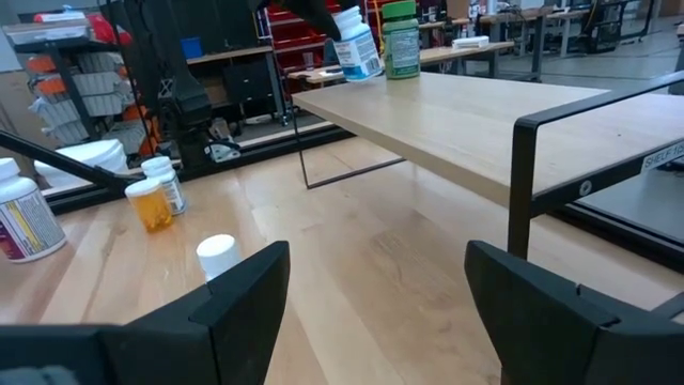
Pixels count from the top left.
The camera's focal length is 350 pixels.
From where the picture was taken, pixel <74, 25> is about 211.0 centimetres away.
From where the picture was taken, pixel <451, 278> is about 31.8 centimetres away.
From where the picture was taken, pixel <2, 114> is about 268.5 centimetres away.
